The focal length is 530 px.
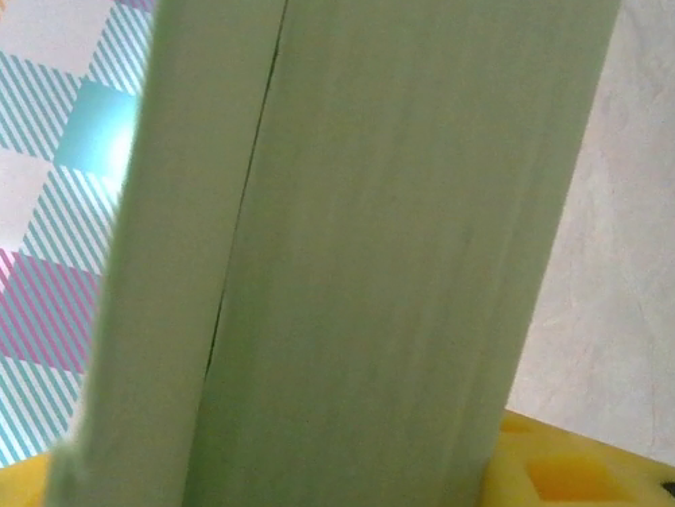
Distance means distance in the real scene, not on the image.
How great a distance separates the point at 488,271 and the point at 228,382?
0.106ft

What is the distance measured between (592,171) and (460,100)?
25.6 centimetres

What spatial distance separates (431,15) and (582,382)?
9.24 inches

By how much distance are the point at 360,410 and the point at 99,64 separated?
1.754 ft

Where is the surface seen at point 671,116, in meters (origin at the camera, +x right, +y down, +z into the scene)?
(0.151, -0.062, 0.240)

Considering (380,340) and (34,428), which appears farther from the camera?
(34,428)

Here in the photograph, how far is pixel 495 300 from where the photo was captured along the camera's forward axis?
2.48 inches

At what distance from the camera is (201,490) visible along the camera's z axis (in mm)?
61

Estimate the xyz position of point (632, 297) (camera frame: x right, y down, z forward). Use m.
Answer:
(0.128, 0.019, 0.234)

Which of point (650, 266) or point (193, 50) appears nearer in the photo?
point (193, 50)

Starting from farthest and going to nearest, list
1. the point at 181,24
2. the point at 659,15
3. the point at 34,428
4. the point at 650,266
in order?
the point at 34,428, the point at 659,15, the point at 650,266, the point at 181,24

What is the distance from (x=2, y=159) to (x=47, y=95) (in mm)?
74

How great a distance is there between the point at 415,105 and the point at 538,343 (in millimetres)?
259

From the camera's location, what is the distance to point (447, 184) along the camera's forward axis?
5.9 cm

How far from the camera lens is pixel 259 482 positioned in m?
0.06

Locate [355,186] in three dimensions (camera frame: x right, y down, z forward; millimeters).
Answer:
(2, -7, 57)

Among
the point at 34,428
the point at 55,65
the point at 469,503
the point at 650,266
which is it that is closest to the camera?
the point at 469,503

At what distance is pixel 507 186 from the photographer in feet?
0.20

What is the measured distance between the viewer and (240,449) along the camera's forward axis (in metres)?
0.06

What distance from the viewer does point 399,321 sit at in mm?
61

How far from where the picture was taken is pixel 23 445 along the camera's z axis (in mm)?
444

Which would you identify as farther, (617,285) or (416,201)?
(617,285)

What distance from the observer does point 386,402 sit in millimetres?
62
